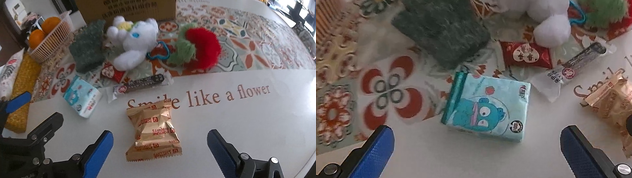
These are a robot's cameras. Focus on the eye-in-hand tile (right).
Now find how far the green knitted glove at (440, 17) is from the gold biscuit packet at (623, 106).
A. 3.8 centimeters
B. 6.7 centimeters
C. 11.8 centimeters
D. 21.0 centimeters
D. 21.0 centimeters

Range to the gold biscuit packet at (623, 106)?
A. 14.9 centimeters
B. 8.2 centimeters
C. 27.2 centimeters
A. 14.9 centimeters

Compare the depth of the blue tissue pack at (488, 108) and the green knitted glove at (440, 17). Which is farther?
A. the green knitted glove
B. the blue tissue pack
A. the green knitted glove

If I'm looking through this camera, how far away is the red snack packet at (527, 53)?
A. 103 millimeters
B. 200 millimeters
B. 200 millimeters

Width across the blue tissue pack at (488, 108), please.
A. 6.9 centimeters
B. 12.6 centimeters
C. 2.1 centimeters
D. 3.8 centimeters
A. 6.9 centimeters

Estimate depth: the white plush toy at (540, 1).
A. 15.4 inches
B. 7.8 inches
B. 7.8 inches

